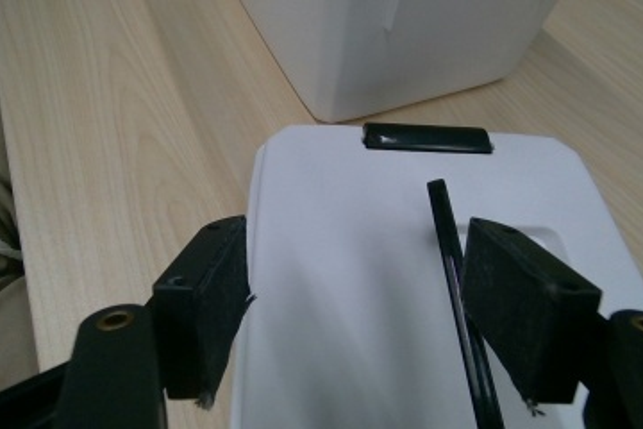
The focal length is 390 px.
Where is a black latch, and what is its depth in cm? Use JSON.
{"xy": [425, 138], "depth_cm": 20.0}
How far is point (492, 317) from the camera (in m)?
0.086
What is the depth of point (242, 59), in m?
0.269
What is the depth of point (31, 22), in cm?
27.0
